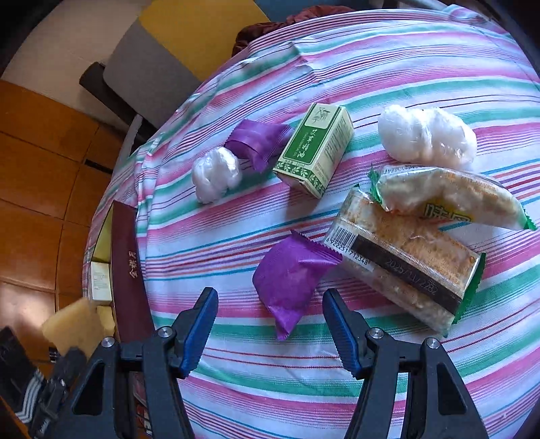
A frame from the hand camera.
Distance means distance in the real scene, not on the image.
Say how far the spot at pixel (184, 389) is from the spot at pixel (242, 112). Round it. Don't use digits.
thirteen inches

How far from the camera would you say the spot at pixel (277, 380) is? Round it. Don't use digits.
five inches

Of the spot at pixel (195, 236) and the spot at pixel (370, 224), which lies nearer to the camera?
the spot at pixel (370, 224)

